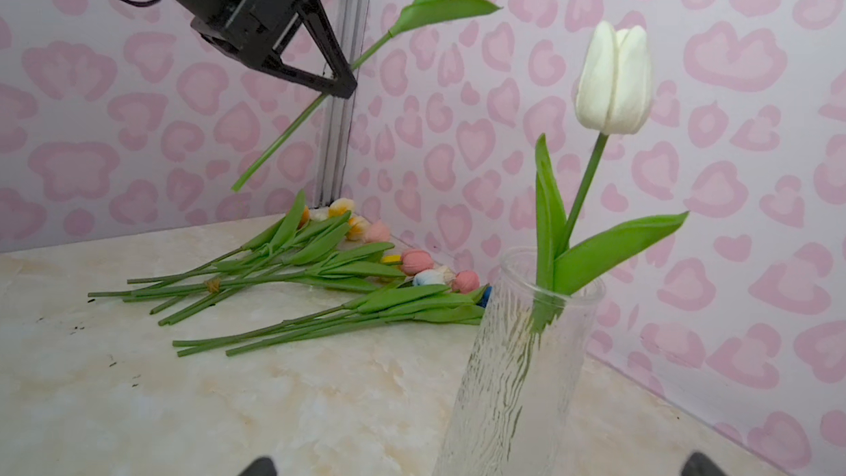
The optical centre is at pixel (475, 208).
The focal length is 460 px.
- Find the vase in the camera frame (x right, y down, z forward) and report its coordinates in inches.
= (0.4, 6.0, 11.4)
